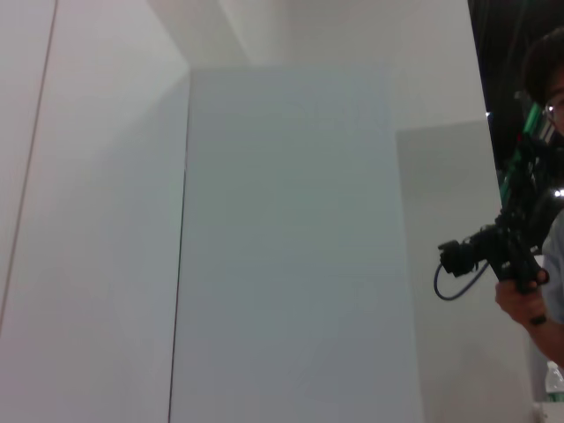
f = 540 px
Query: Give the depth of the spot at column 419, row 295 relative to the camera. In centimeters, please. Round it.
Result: 177
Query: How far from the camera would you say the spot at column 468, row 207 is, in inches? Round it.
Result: 73
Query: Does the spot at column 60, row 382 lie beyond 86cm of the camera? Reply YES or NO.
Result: NO.
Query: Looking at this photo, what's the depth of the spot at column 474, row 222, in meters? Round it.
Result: 1.83
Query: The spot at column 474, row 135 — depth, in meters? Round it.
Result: 1.93
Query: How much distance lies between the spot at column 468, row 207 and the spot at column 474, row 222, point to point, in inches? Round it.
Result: 2
